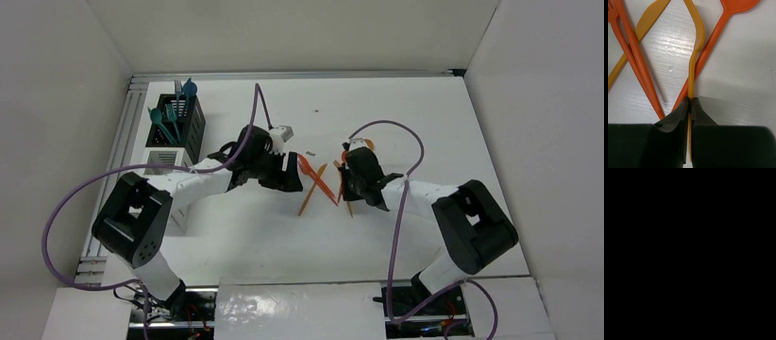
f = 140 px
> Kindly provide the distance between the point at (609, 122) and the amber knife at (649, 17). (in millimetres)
136 mm
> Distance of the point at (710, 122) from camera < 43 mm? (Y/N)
N
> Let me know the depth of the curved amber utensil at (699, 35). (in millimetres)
131 mm
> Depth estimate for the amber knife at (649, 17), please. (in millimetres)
142 mm
